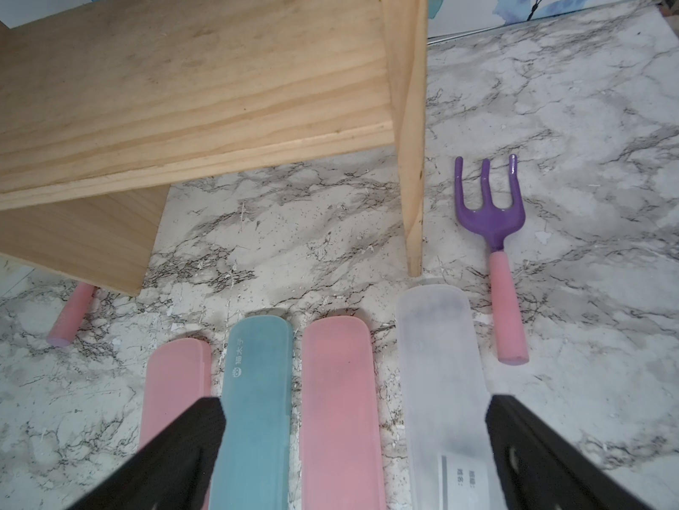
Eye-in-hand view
I want to know how far point (120, 150) is from the camera. (Unit: inches) Just the number. -> 7.2
So which is further, point (248, 408) or point (208, 266)? -> point (208, 266)
Tell me the distance from the viewpoint to point (351, 433). (Unit: inches) Just the number. -> 10.7
Give me the depth of point (393, 224). (Unit: inches) Just the number. -> 13.9
Tell me the distance from the viewpoint to point (28, 47). (Unit: inches) Just the number. -> 10.5
Give the depth of point (300, 386) relative to the camera. (Unit: inches) Just the number. -> 12.3
Please determine how far apart point (300, 386) and point (208, 266) are. (Unit: inches) Just the number. -> 7.9
